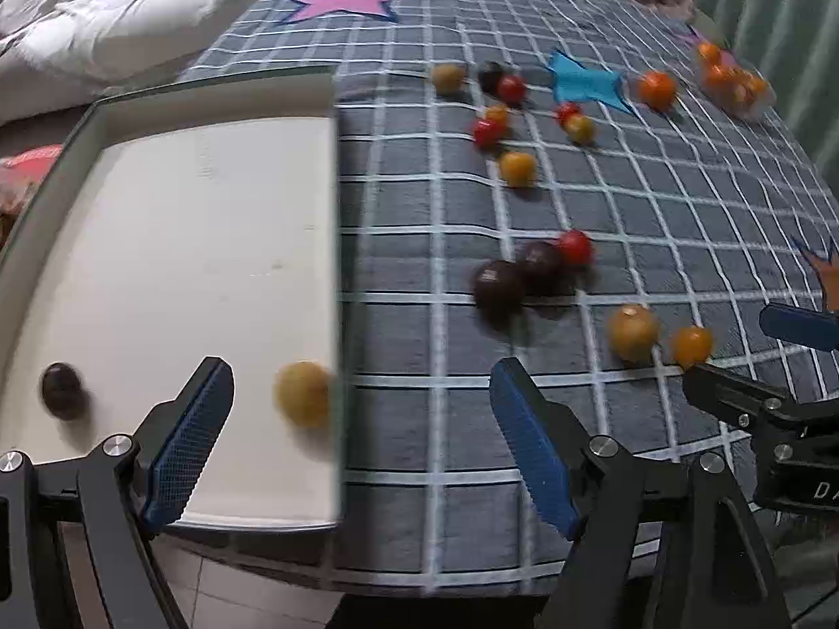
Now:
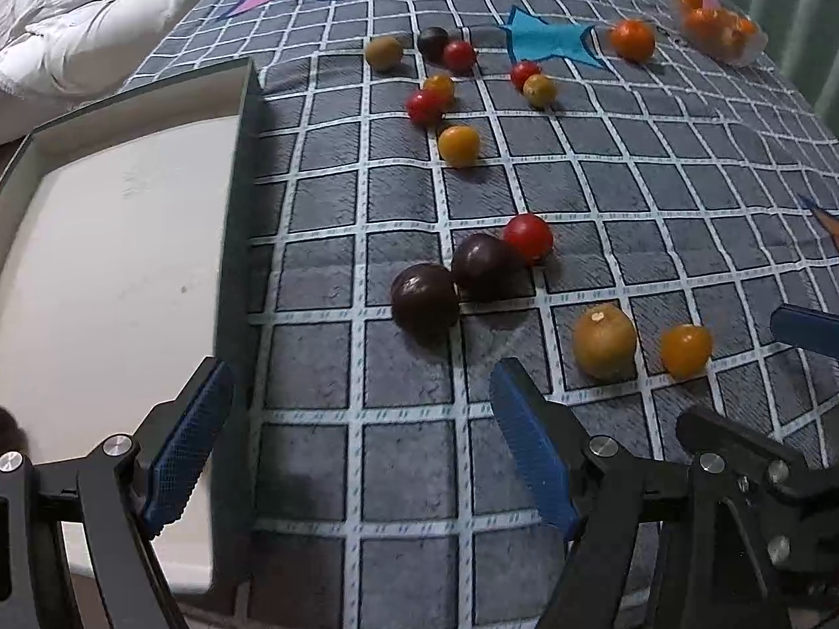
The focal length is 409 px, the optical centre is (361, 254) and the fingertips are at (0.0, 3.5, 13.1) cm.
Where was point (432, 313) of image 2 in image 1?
[502, 301]
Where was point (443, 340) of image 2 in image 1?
[507, 324]
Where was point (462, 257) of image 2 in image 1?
[524, 259]
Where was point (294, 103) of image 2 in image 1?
[364, 114]
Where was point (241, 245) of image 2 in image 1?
[335, 233]
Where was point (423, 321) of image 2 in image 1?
[496, 307]
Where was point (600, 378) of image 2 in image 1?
[629, 361]
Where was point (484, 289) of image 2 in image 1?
[540, 286]
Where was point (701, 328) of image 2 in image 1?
[705, 330]
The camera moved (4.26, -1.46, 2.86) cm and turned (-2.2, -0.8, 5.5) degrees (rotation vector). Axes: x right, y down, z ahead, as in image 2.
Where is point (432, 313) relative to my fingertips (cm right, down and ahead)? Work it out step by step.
Match in image 1: (502, 301)
Lens distortion: too large to triangulate
Depth by eye ≈ 14.7 cm
Right of the camera = (x − centre x) × depth / focal length = (432 − 361) × 14.7 / 409 = 2.6 cm
Down from the camera = (y − centre y) × depth / focal length = (313 − 254) × 14.7 / 409 = 2.1 cm
From the fingertips = (right, down, depth) − fingertips = (2.6, 2.1, 14.7) − (0.0, 3.5, 13.1) = (2.6, -1.4, 1.6) cm
Would the fingertips close on that exact spot? no
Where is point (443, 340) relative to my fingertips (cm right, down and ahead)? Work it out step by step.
Match in image 1: (507, 324)
Lens distortion: too large to triangulate
Depth by eye ≈ 15.7 cm
Right of the camera = (x − centre x) × depth / focal length = (443 − 361) × 15.7 / 409 = 3.1 cm
Down from the camera = (y − centre y) × depth / focal length = (340 − 254) × 15.7 / 409 = 3.3 cm
From the fingertips = (right, down, depth) − fingertips = (3.1, 3.3, 15.7) − (0.0, 3.5, 13.1) = (3.1, -0.2, 2.6) cm
Would the fingertips close on that exact spot? no
